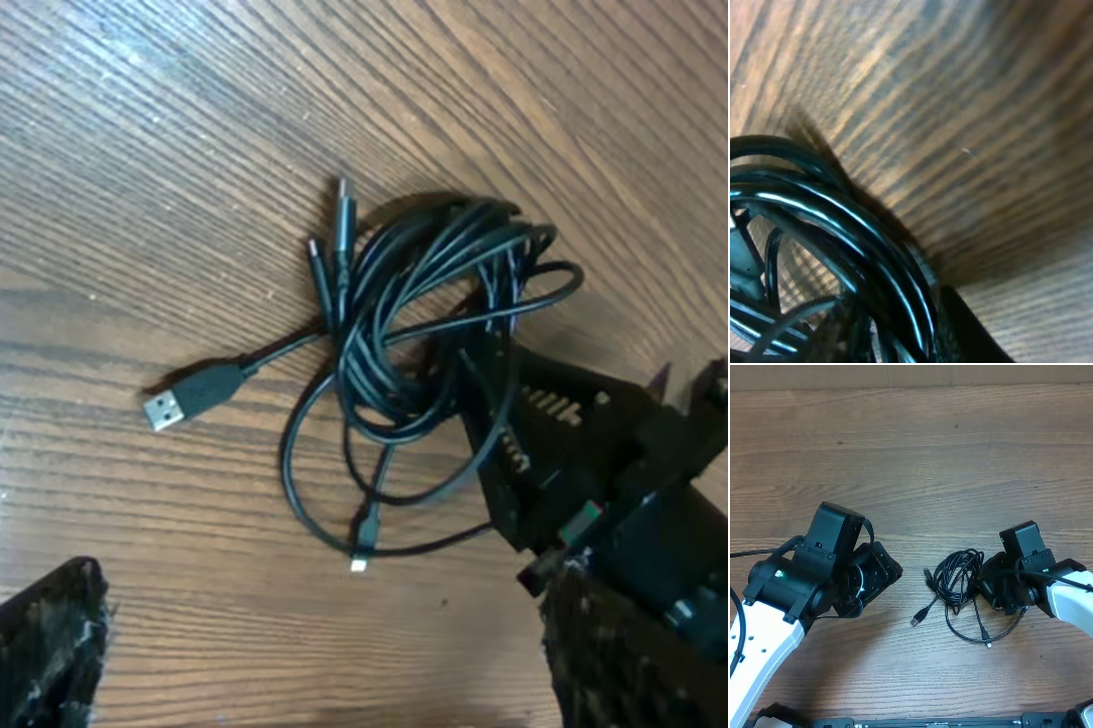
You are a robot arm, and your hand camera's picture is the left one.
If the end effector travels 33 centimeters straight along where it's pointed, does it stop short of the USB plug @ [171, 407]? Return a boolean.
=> False
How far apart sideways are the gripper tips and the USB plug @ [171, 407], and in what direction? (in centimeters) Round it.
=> 7 centimeters to the left
